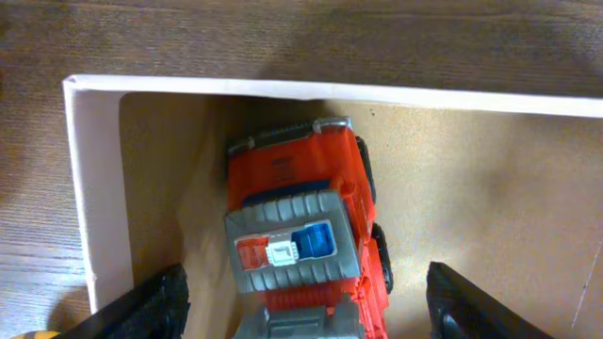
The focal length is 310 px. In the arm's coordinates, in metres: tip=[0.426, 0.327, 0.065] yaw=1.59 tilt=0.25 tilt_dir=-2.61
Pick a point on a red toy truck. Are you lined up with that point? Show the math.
Red toy truck: pixel (301, 217)
Spot straight below the gripper: (298, 279)
Offset right in the picture ≈ 0.000 m
Offset up in the picture ≈ 0.020 m
Picture right, in the arm's axes = (cos(yaw), sin(yaw)) = (cos(1.59), sin(1.59)) = (-0.019, 1.000)
Picture up, in the arm's axes = (-sin(yaw), cos(yaw)) = (-1.000, -0.019)
Move = offset right × picture right + offset up × picture up = 0.000 × (-0.019, 1.000) + 0.020 × (-1.000, -0.019) = (-0.020, 0.000) m
Target = tip + move = (0.426, 0.327) + (-0.020, 0.000) = (0.406, 0.327) m
Distance to move = √((-0.020)² + 0.000²) = 0.02000 m
Lined up (within 0.02 m)? 0.02000 ≥ 0.02, so no
